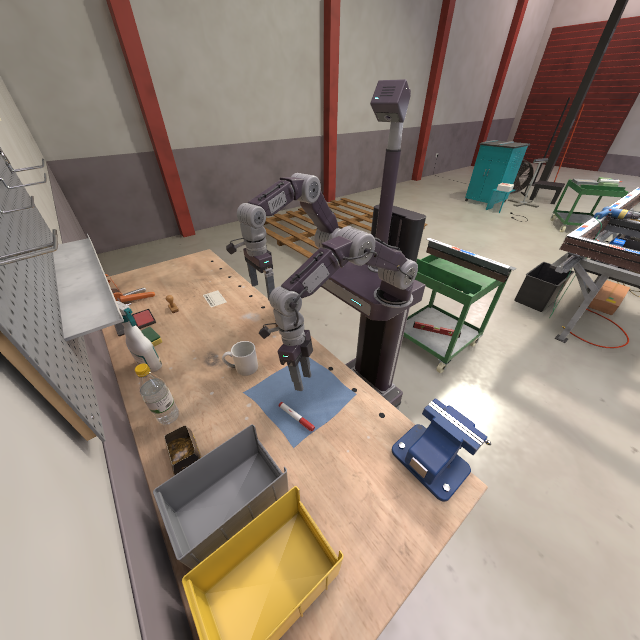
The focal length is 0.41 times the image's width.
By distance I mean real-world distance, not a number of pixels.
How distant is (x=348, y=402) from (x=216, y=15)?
4827 millimetres

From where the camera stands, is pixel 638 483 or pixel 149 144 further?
pixel 149 144

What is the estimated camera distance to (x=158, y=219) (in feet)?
13.29

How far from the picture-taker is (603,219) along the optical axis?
2143 mm

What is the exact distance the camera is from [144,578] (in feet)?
1.44

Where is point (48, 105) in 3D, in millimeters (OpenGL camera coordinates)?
(-2804, 2216, -2941)

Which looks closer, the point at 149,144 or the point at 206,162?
the point at 149,144

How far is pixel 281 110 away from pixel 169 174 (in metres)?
2.01

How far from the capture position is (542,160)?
16.354 ft

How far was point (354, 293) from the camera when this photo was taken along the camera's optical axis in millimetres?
1109

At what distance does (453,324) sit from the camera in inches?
93.90

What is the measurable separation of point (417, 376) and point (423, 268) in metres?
0.79

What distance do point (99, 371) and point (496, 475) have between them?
1.90 meters

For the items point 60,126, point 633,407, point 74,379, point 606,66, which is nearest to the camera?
point 74,379

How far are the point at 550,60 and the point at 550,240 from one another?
7343mm

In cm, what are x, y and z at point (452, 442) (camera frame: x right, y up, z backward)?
(31.8, -29.4, -68.4)

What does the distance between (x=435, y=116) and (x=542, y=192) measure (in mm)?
2898

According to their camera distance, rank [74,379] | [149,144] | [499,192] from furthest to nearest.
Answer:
[499,192] → [149,144] → [74,379]

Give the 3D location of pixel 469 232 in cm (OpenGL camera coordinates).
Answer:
(227.4, 133.1, -433.0)

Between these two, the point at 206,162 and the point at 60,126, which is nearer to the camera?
the point at 60,126

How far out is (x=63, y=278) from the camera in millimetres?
706

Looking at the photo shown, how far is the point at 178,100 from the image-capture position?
3566 mm

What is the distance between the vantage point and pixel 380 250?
0.83 m
